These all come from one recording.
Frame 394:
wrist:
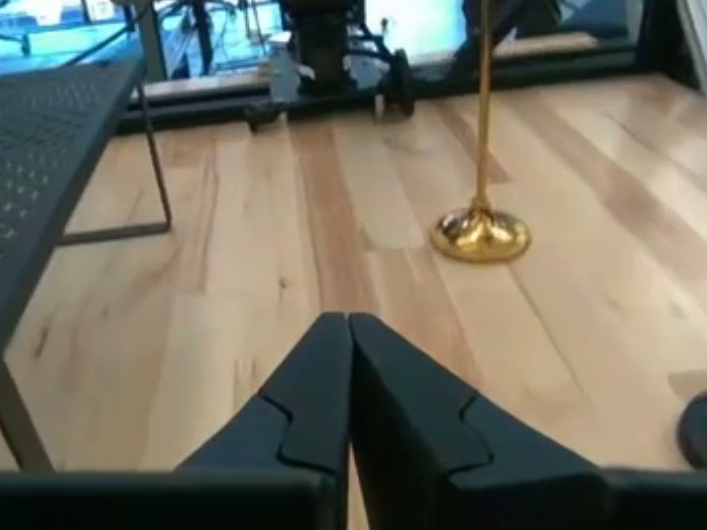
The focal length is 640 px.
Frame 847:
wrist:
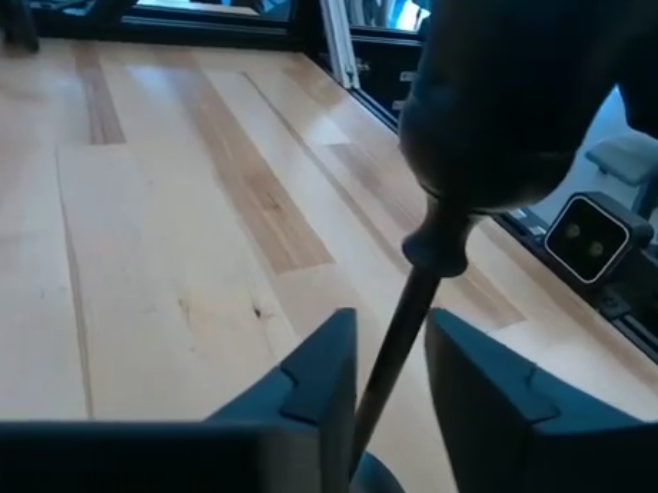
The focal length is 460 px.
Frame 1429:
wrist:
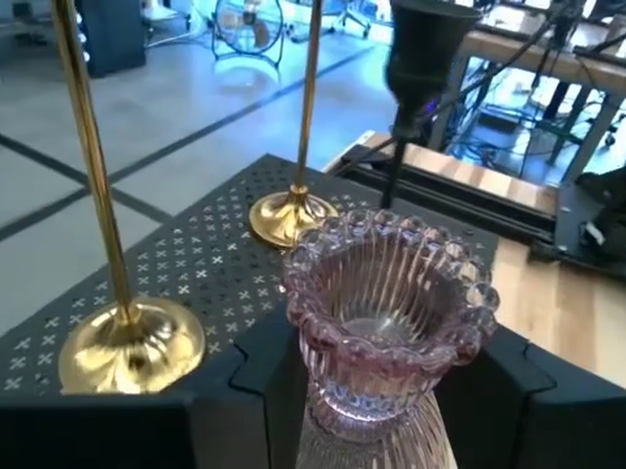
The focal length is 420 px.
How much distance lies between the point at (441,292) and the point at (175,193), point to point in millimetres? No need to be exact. Approximately 2118mm
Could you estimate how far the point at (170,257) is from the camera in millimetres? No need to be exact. Approximately 280mm
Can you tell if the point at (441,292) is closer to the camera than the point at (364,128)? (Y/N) Y
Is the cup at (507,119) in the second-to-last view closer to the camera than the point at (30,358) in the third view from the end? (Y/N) Y
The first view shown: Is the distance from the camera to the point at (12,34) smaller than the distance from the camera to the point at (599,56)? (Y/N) N
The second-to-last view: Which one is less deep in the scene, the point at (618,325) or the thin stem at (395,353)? The thin stem at (395,353)
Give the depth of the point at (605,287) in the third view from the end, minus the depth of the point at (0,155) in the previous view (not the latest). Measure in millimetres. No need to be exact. 112mm
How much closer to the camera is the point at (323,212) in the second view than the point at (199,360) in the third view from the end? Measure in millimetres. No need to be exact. 61mm
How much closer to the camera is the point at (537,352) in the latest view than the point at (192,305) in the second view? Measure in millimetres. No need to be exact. 159mm
